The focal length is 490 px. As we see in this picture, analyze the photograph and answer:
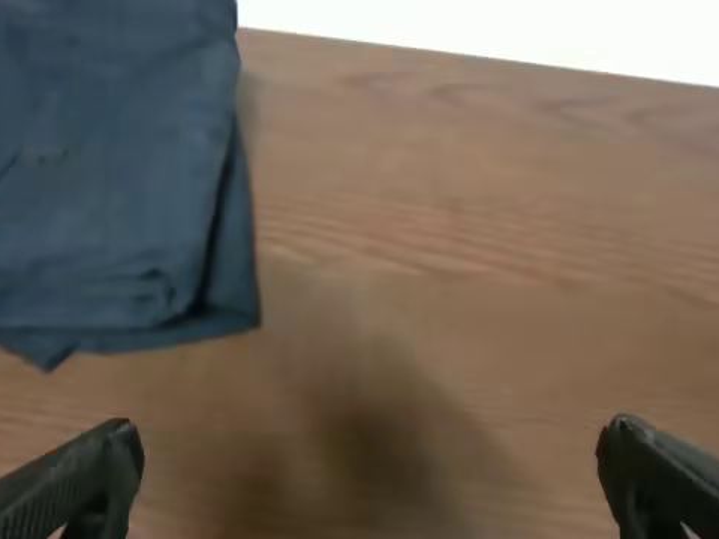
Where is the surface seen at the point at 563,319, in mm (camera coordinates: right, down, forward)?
(129, 32, 303)

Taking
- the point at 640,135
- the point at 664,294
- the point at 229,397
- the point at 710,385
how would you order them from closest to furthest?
the point at 229,397 → the point at 710,385 → the point at 664,294 → the point at 640,135

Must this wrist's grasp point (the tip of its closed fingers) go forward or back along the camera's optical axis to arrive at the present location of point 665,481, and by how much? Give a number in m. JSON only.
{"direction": "back", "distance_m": 0.021}

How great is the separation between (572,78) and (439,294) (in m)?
0.372

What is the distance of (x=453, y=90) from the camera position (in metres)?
0.491

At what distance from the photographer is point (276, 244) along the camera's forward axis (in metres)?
0.327

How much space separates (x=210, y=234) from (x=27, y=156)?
0.123 meters

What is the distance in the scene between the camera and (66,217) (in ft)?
0.767

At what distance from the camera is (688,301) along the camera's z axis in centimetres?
32.1

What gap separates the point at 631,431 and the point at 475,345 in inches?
7.97

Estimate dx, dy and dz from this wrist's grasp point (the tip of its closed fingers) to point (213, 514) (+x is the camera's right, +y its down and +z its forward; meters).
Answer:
(-0.066, 0.074, 0.119)

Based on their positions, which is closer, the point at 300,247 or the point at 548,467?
the point at 548,467

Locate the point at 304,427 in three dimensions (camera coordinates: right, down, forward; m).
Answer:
(-0.027, 0.079, 0.244)

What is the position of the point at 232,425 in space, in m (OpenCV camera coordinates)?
(-0.063, 0.078, 0.242)

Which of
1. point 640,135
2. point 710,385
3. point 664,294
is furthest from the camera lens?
point 640,135

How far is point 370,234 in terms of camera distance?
341 millimetres

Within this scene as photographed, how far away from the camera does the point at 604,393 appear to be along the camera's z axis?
10.60 inches

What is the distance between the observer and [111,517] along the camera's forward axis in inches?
3.39

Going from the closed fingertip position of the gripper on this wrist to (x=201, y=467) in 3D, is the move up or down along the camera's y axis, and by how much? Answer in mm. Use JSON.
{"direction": "down", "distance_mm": 59}

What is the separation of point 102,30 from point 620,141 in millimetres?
439

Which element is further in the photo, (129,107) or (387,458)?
(129,107)

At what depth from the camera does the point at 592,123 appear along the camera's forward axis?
1.547 feet

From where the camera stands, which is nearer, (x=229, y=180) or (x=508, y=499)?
(x=508, y=499)

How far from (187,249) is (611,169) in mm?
363

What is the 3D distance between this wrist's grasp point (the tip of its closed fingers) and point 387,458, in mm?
154

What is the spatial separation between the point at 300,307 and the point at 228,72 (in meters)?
0.161

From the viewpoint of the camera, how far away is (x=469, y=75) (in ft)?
1.696
